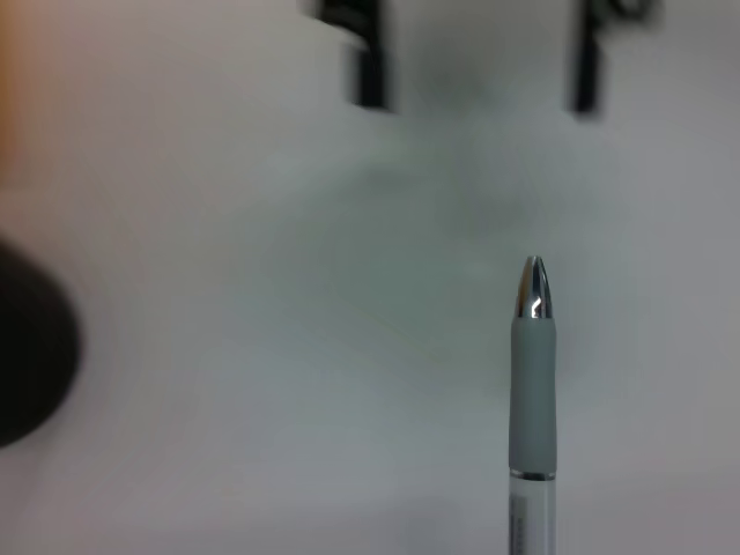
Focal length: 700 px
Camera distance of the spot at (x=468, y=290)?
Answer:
Somewhere near 291 millimeters.
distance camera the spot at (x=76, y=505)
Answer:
The camera is 260 millimeters from the spot at (x=76, y=505).
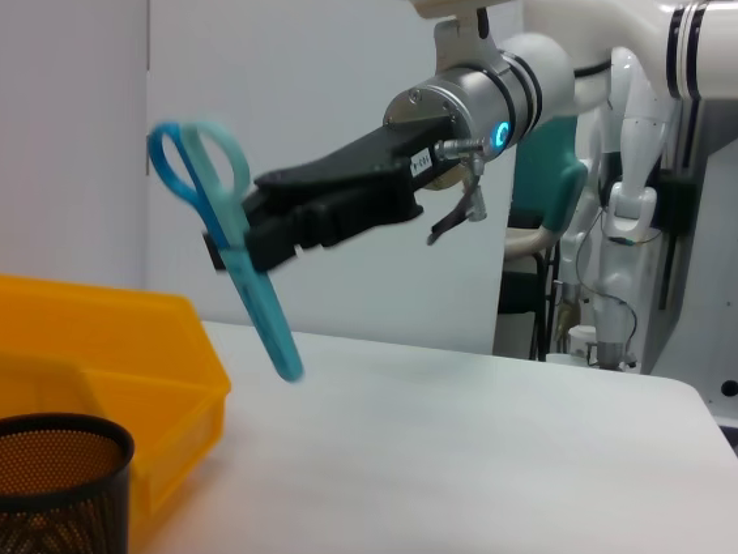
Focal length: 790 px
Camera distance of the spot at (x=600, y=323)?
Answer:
Somewhere near 1908 millimeters.
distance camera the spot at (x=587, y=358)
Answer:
The camera is 2123 millimeters from the spot at (x=587, y=358).
